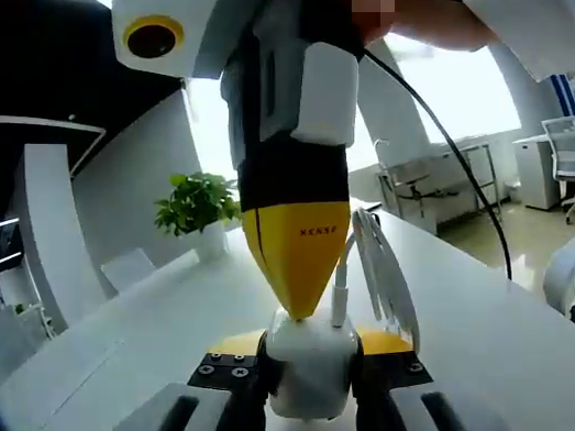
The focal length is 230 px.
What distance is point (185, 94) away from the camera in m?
2.321

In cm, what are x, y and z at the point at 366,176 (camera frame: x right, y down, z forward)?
(80.1, -40.3, 225.6)

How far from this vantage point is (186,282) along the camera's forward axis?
63.5cm

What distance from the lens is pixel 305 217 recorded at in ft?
0.238

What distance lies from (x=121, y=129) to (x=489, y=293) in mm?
3530

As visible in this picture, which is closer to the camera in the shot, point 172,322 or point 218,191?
point 172,322

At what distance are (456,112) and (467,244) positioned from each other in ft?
4.764

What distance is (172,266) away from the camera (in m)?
1.078

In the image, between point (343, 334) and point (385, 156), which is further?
point (385, 156)

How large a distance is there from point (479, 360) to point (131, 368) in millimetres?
392

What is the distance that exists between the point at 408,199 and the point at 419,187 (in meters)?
0.179

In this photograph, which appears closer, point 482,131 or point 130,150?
point 482,131

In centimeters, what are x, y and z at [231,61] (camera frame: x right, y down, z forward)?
(-2.7, -7.1, 8.8)

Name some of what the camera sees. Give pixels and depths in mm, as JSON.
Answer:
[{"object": "potted plant", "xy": [197, 206], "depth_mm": 783}, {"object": "white charger", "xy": [310, 363], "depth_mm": 75}]

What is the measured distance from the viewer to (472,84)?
171.6cm

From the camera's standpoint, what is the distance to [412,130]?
6.632 ft

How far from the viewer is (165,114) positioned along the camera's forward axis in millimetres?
2331

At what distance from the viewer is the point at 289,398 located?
0.078 meters
